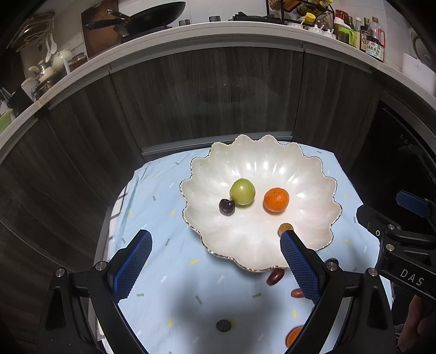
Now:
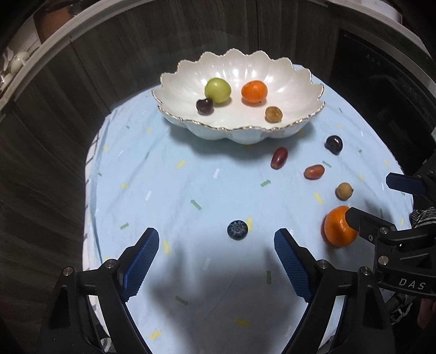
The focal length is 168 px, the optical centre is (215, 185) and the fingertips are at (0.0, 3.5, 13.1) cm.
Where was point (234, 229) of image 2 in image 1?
[221, 326]
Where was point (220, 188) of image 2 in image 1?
[220, 292]
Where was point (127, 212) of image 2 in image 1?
[144, 286]
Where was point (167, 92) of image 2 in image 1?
[195, 183]
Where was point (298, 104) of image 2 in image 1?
[313, 218]
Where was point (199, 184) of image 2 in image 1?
[205, 285]
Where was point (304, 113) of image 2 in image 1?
[313, 237]
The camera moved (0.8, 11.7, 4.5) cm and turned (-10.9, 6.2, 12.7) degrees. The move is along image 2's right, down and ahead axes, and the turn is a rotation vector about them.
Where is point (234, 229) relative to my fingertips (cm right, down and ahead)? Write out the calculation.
In image 1: (221, 326)
Lens distortion: too large to triangulate
Depth by eye ≈ 17.1 cm
Right of the camera = (x − centre x) × depth ÷ focal length = (234 − 215) × 17.1 ÷ 168 = 1.9 cm
Down from the camera = (y − centre y) × depth ÷ focal length = (229 − 185) × 17.1 ÷ 168 = 4.5 cm
Offset = (right, down, depth) − fingertips = (1.9, 4.5, 17.1) − (0.0, 3.5, 13.1) = (1.9, 1.0, 4.0) cm
Between the fingers? no
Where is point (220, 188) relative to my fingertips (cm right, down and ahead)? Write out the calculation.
In image 1: (220, 292)
Lens distortion: too large to triangulate
Depth by eye ≈ 20.8 cm
Right of the camera = (x − centre x) × depth ÷ focal length = (220 − 215) × 20.8 ÷ 168 = 0.6 cm
Down from the camera = (y − centre y) × depth ÷ focal length = (188 − 185) × 20.8 ÷ 168 = 0.4 cm
Offset = (right, down, depth) − fingertips = (0.6, 0.4, 20.8) − (0.0, 3.5, 13.1) = (0.6, -3.1, 7.7) cm
Between the fingers? no
